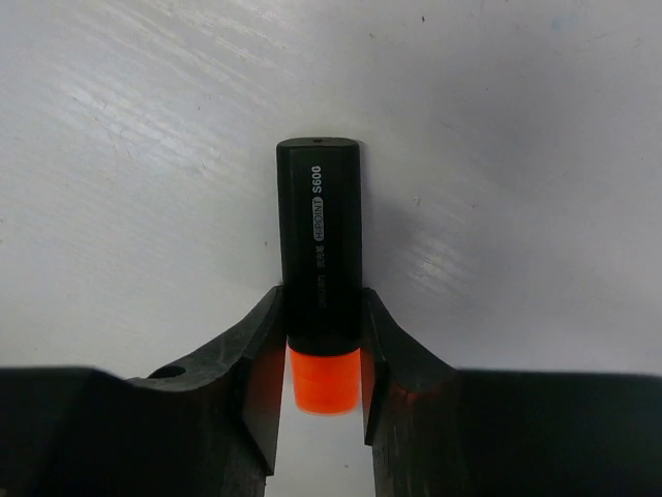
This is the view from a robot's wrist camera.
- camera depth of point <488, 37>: 105 mm
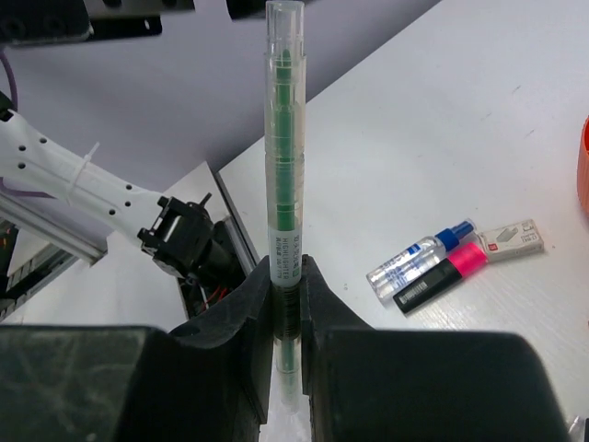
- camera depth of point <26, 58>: 536 mm
